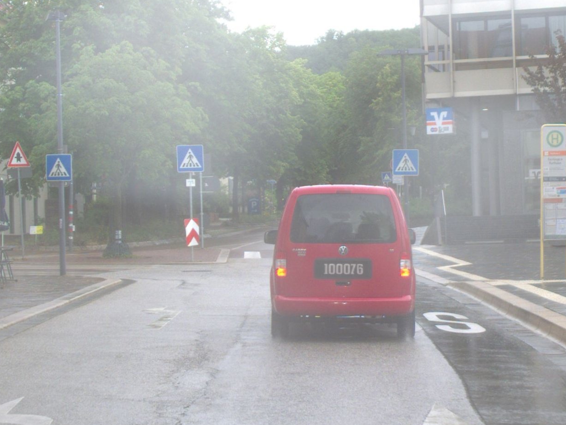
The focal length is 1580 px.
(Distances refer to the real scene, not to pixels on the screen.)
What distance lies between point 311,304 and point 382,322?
3.40 ft

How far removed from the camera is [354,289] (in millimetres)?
17869

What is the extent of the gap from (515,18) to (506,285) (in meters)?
38.3

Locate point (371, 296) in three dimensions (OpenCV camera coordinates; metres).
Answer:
(1.00, 0.94, 17.85)

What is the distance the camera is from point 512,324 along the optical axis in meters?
21.7

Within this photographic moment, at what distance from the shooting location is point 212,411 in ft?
39.0

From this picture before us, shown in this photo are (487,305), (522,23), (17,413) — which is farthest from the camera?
(522,23)

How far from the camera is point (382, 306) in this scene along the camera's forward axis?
17.8 meters

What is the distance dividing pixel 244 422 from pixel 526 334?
30.2 feet

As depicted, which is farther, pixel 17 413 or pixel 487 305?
pixel 487 305

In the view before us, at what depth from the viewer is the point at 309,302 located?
17.9 m

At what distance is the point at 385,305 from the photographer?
1778cm

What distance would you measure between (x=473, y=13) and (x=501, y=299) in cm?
3854

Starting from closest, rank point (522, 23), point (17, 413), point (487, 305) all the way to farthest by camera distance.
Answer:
point (17, 413), point (487, 305), point (522, 23)

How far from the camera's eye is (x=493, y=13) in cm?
6279

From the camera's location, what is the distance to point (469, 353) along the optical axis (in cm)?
1786

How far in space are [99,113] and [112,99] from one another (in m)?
3.88

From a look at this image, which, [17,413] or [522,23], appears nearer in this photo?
[17,413]

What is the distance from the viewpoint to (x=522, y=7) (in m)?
62.3

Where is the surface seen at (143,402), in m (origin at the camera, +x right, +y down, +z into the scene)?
(-1.11, 1.50, 12.54)

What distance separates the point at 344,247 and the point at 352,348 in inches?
45.5

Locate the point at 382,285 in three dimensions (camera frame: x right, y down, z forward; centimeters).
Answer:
(113, 82, 1784)
